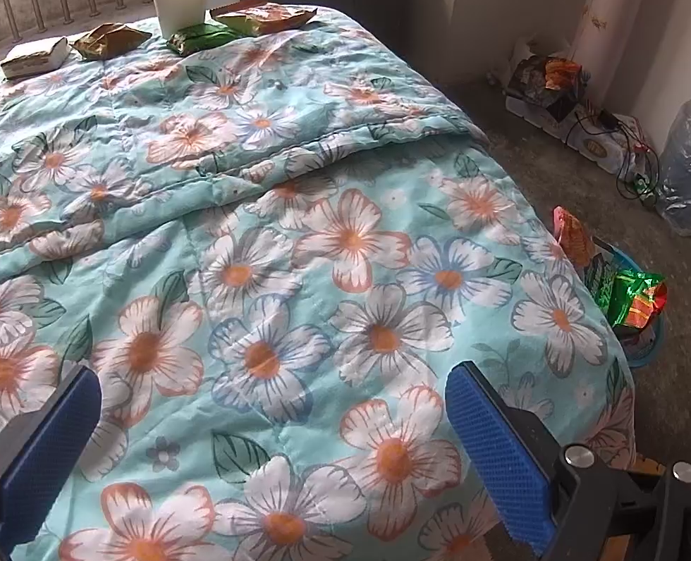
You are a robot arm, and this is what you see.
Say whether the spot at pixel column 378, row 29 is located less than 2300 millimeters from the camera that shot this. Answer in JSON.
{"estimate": true}

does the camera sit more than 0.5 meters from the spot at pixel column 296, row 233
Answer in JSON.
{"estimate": false}

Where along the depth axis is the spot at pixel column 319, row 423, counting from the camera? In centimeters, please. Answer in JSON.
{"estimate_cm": 20.6}

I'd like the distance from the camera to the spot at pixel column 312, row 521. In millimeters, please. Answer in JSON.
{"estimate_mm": 174}

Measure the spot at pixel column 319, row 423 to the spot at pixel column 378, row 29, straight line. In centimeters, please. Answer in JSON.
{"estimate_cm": 135.5}

